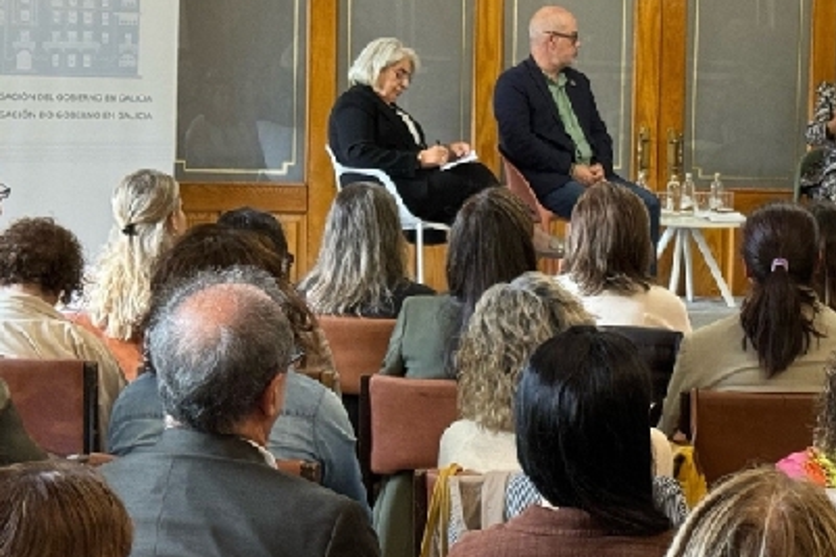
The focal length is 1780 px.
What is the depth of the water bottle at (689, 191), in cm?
769.1
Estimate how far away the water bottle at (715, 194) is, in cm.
772.7
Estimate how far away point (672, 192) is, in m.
7.680
